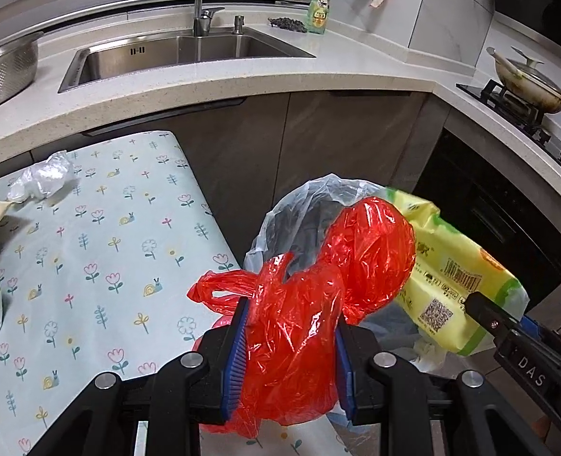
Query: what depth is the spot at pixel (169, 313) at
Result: Approximately 0.235 m
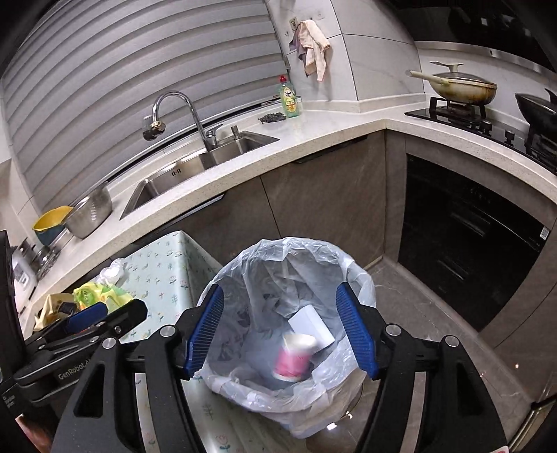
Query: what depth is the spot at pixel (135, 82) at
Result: Approximately 0.664 m
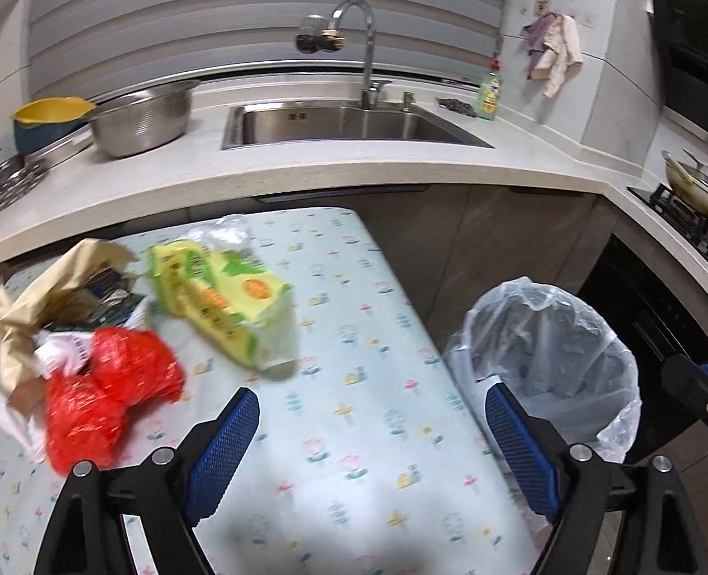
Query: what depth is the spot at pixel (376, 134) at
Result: Approximately 0.887 m
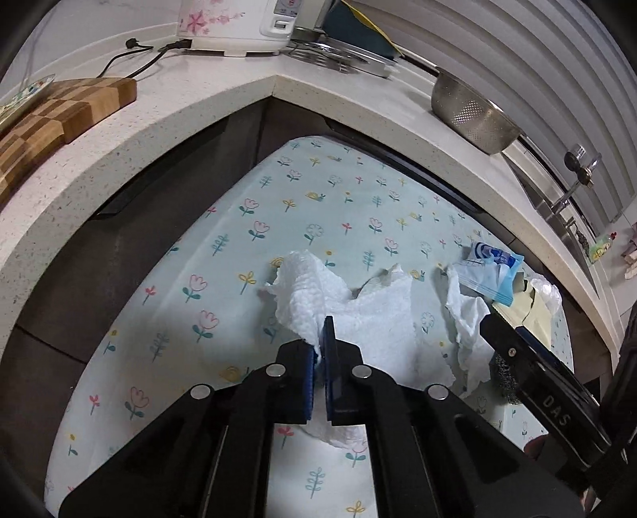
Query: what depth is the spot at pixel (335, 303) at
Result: Approximately 0.172 m
